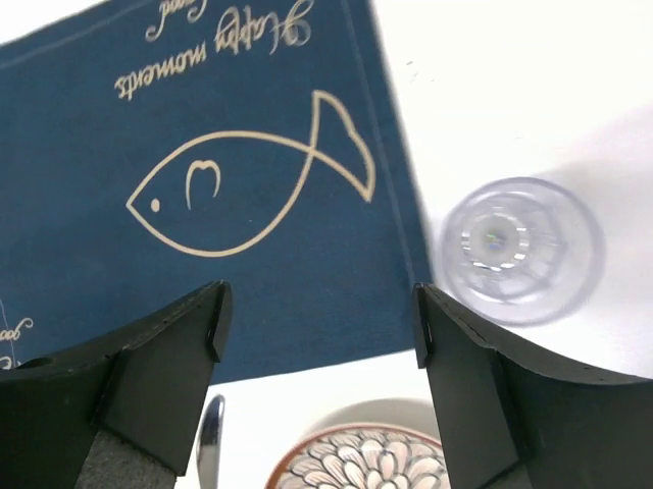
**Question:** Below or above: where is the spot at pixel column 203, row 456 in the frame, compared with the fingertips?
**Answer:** below

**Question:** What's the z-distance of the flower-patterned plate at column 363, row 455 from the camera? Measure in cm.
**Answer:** 33

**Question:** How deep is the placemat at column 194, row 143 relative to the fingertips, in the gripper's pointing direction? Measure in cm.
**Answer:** 21

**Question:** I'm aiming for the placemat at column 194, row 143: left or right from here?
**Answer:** left

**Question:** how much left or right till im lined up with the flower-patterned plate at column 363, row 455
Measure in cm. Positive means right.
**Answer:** 3

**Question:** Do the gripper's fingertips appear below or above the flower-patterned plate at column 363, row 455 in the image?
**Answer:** above

